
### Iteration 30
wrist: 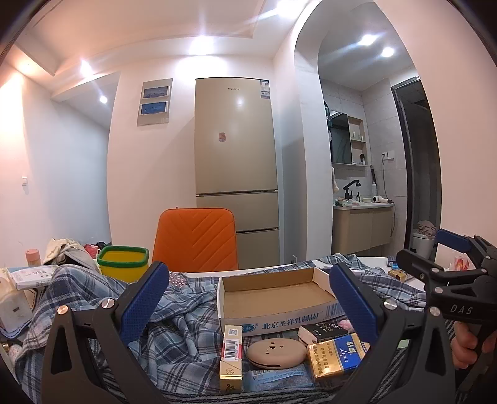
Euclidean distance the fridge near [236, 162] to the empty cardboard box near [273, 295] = 91.2 cm
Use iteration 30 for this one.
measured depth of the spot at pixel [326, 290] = 37.9 cm

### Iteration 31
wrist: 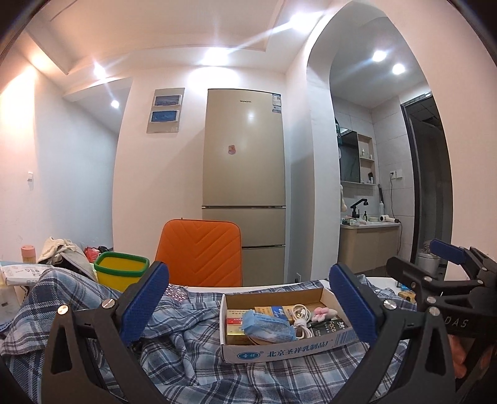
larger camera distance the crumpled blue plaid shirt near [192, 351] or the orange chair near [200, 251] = the orange chair
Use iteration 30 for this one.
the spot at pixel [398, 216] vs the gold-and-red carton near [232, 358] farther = the spot at pixel [398, 216]
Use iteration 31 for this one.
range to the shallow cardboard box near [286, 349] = 21.2 cm
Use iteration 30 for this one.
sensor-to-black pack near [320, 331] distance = 21.7 cm
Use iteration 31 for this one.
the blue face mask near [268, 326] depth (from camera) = 23.5 cm
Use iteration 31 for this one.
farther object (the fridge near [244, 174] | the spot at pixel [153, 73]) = the spot at pixel [153, 73]
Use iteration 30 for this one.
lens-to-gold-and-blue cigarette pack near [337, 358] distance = 15.3 cm
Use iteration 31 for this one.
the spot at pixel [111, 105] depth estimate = 198.6 cm
